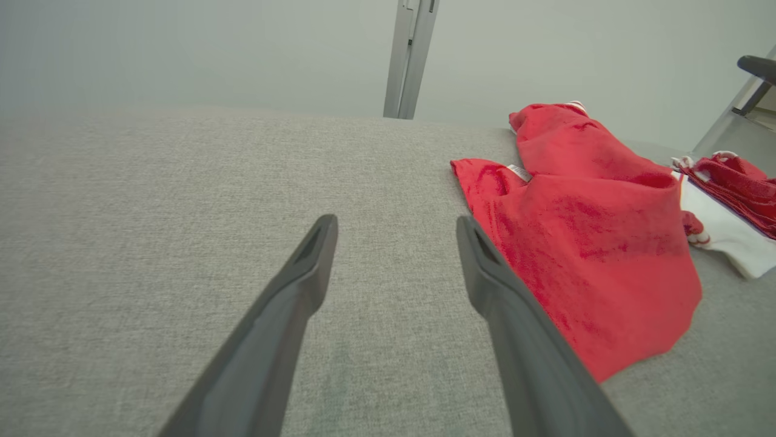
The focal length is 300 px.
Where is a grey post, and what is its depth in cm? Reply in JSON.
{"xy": [410, 54], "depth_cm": 62.7}
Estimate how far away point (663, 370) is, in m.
0.165
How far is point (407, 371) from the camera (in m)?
0.144
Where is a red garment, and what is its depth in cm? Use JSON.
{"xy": [582, 243], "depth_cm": 18.1}
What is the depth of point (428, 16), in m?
0.583
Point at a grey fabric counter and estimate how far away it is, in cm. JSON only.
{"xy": [151, 243], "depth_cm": 17.5}
